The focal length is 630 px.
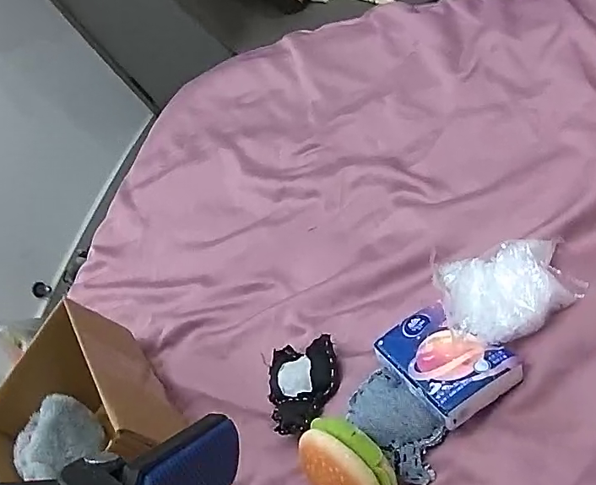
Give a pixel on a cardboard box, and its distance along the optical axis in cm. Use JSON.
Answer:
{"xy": [114, 378], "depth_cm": 42.4}

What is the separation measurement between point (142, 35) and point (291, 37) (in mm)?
1089

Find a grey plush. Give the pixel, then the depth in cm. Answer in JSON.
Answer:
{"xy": [51, 433], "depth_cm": 46.5}

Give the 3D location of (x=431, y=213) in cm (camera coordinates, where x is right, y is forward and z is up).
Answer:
(9.3, 43.2, 2.1)

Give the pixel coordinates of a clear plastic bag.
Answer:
(502, 290)

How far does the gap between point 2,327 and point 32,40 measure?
775mm

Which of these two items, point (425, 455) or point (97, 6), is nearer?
point (425, 455)

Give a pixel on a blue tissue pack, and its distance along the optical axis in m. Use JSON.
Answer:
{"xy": [452, 374], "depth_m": 0.312}

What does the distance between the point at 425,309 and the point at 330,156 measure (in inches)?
8.93

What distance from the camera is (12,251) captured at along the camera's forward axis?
5.143 ft

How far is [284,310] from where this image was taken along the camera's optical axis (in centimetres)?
45.6

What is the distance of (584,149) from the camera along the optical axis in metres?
0.380

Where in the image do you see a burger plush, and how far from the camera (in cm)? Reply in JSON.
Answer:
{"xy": [346, 467], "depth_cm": 31.0}

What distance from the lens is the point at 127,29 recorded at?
5.395ft

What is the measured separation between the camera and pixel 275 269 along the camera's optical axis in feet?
1.678

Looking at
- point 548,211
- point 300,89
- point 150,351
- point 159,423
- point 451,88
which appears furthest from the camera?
point 300,89

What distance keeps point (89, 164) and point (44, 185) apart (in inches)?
6.37

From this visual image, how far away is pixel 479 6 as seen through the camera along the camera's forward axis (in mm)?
546

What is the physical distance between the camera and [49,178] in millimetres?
1658

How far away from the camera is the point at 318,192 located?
52.6 centimetres

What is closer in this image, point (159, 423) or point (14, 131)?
point (159, 423)

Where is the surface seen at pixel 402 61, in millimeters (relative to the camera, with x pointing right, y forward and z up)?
(93, 570, 170)
